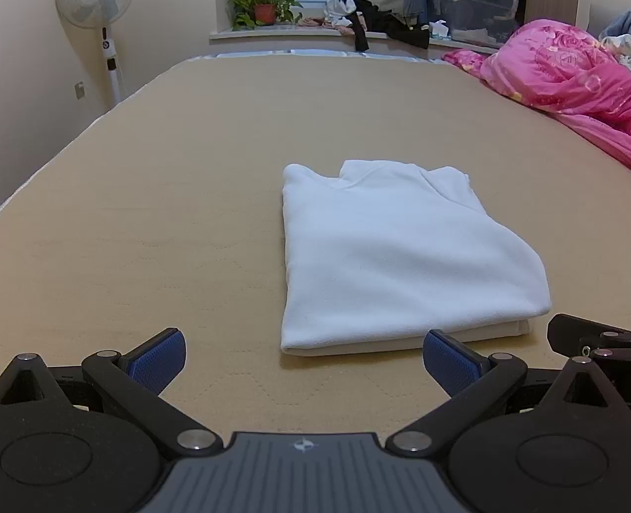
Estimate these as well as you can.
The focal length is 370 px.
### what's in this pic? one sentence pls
A folded white garment lies on a large tan surface that looks like a bed, with a two-fingered gripper in the foreground.

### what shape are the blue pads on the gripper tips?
Roughly rectangular

### Find the depth of the folded white garment near (404,259). (Unit: centimeters) Leave out the unit.
34.4

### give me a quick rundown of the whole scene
The view is over a black and grey gripper with blue-padded fingers, facing a wide tan surface with a folded white garment on it. Bright pink bedding is bunched up at the right edge. In the background there's a white fan on the left and a ledge with a potted plant, some dark clothing and a clear plastic bin.

### How far is the spot at (146,75) from where the picture was taken in centimeters? Leave out the unit.
197.2

### Quick one: depth of the bed near (169,190) in centimeters? Leave out the unit.
54.2

